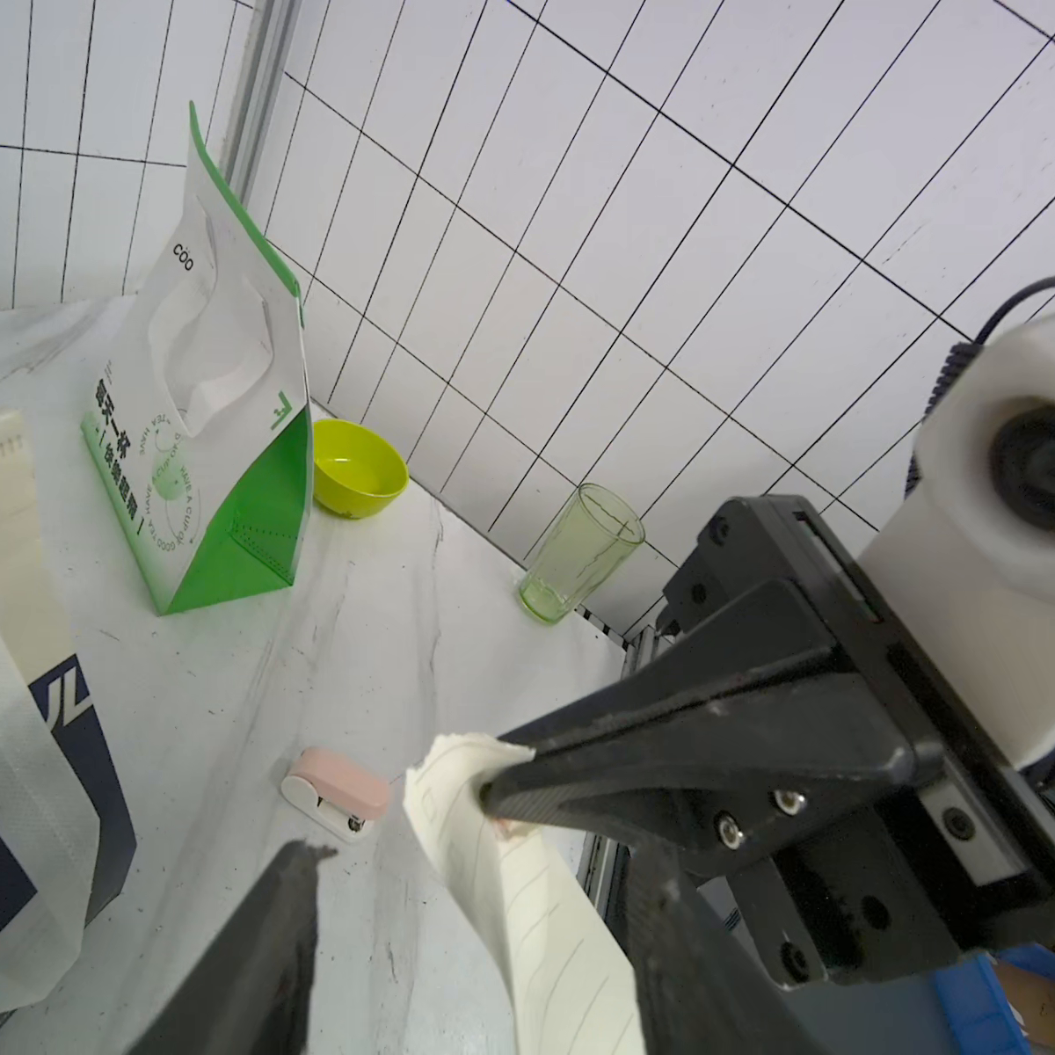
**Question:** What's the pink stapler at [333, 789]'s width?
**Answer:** 4.4 cm.

